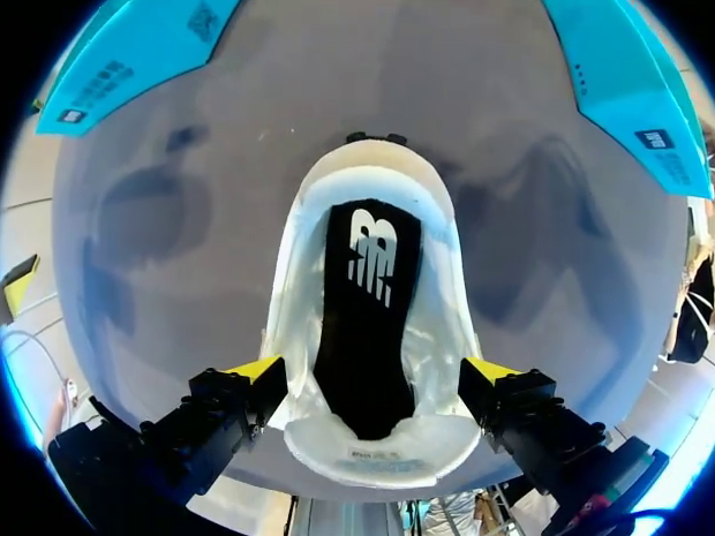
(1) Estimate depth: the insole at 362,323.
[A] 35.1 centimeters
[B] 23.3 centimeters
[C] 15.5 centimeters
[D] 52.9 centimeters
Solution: [C] 15.5 centimeters
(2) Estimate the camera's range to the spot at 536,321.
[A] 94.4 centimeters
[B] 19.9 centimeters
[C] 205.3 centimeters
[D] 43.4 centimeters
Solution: [B] 19.9 centimeters
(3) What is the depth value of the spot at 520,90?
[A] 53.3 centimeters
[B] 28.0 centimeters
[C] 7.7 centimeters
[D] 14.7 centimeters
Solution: [D] 14.7 centimeters
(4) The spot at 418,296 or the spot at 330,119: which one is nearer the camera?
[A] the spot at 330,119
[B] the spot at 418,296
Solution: [B] the spot at 418,296
